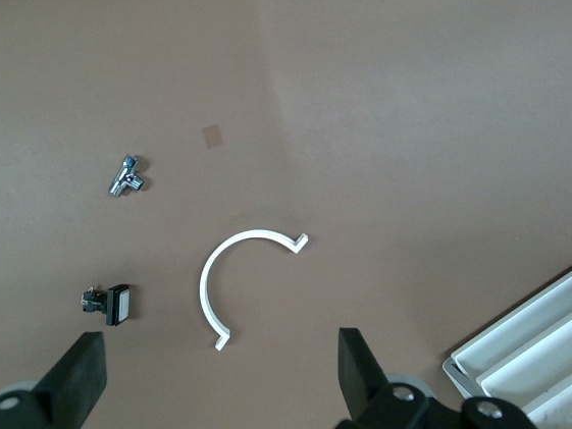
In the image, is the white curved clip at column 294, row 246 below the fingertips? no
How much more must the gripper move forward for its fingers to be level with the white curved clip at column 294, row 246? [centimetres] 37.3cm
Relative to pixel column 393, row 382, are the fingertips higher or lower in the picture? higher
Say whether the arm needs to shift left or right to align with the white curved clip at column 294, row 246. right
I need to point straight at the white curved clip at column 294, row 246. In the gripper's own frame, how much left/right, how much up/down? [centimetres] right: 7.1cm and down: 4.9cm
